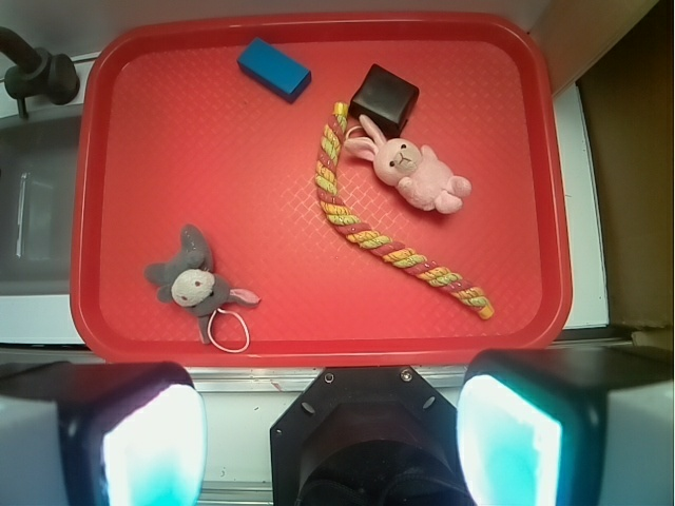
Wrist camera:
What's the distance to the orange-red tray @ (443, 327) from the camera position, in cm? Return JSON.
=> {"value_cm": 28.9}
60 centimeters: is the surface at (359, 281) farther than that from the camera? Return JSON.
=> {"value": false}
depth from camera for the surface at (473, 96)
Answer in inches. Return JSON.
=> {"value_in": 12.1}
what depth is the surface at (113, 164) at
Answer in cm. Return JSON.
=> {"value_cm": 31.0}
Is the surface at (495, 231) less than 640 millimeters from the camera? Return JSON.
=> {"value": true}
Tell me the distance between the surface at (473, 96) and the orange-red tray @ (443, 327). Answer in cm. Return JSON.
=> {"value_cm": 20.9}
